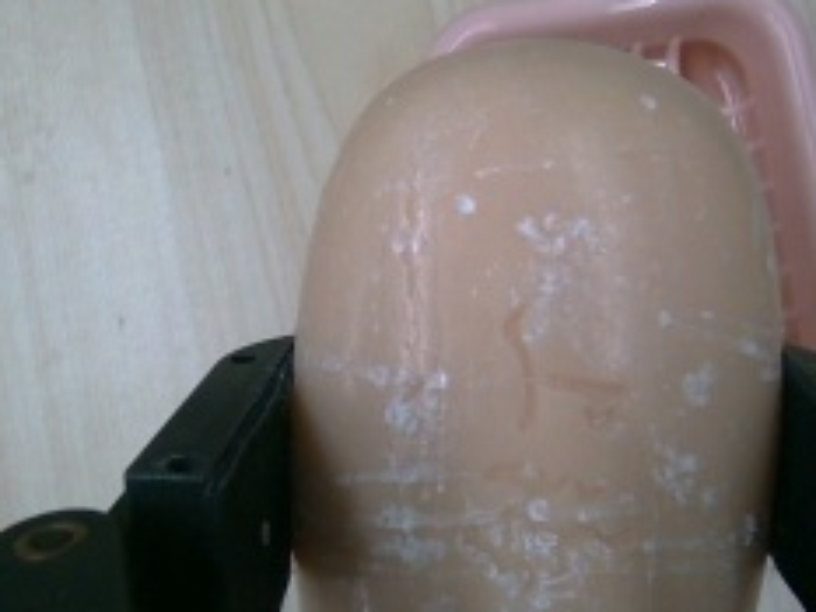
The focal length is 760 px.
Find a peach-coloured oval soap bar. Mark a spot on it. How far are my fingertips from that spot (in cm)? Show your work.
Where the fingertips would meet: pixel (510, 376), depth ≈ 11.2 cm
Peach-coloured oval soap bar: pixel (541, 319), depth ≈ 6.9 cm
Ahead = object depth − fingertip depth = 6.9 − 11.2 = -4.3 cm
Right of the fingertips ≈ -0.1 cm
Down from the fingertips ≈ -0.8 cm
Total distance = √(ahead² + right² + down²) = √((-4.3)² + (-0.1)² + (-0.8)²) = 4.4 cm
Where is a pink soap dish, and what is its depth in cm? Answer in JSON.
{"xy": [705, 26], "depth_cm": 16.6}
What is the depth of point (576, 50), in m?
0.080
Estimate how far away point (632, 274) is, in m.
0.069
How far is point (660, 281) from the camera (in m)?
0.070
